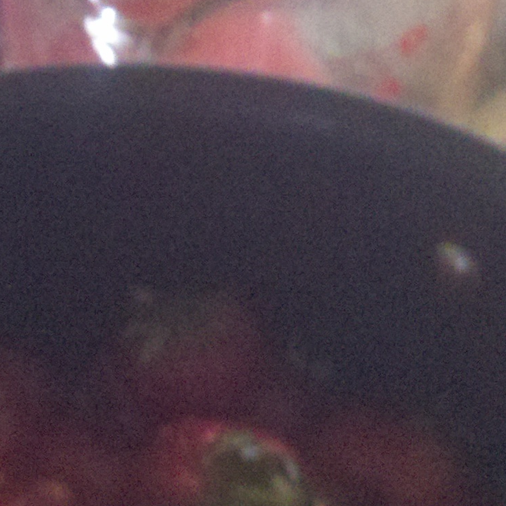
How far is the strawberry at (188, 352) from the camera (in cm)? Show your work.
Endpoints: (93, 375), (262, 373)
Real size ≈ 4.2 cm
Size in pixels = √((262 − 93)² + (375 − 373)²) = 169 px
Focal length ≈ 2240 px
Depth = focal length × real size ÷ size in pixels = 2240 × 4.2 ÷ 169 = 55.7 cm
